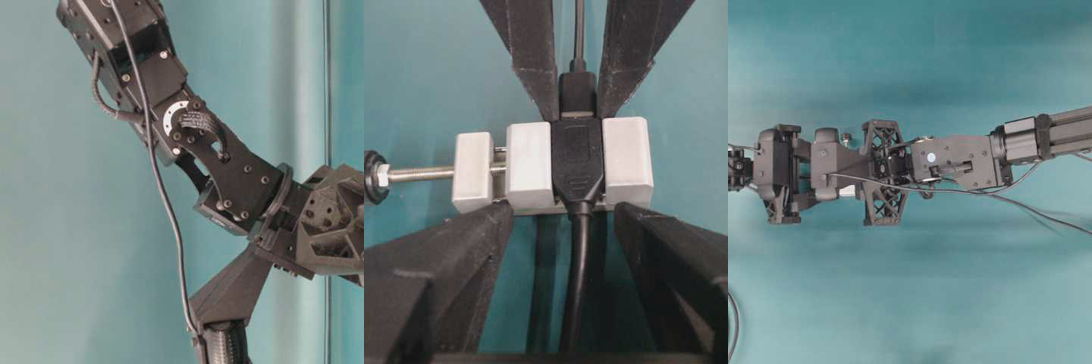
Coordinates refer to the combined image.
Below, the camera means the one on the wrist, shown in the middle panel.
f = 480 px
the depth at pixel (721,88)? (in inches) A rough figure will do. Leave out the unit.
7
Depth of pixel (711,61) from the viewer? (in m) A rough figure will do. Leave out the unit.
0.19
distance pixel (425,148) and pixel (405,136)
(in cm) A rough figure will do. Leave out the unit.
1
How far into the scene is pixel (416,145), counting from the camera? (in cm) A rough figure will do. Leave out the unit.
19
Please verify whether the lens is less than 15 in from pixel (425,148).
yes
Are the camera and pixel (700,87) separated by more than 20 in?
no
